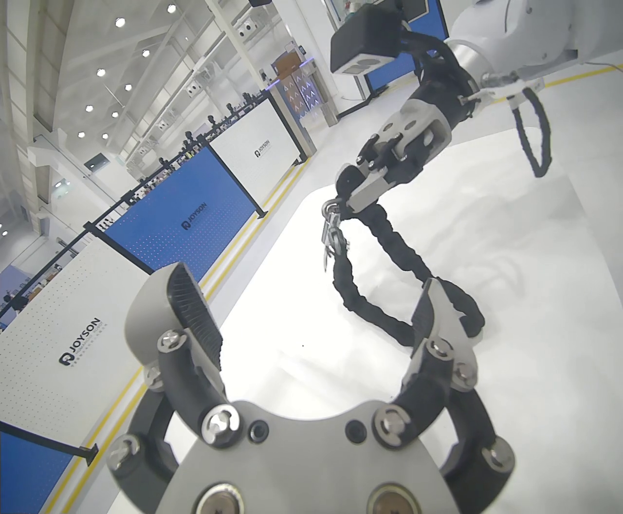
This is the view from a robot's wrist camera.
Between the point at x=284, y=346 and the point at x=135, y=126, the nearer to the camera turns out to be the point at x=284, y=346.
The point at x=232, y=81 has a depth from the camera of 413 cm.
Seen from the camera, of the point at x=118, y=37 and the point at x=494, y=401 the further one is the point at x=118, y=37.
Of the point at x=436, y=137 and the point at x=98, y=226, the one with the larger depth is the point at x=98, y=226.
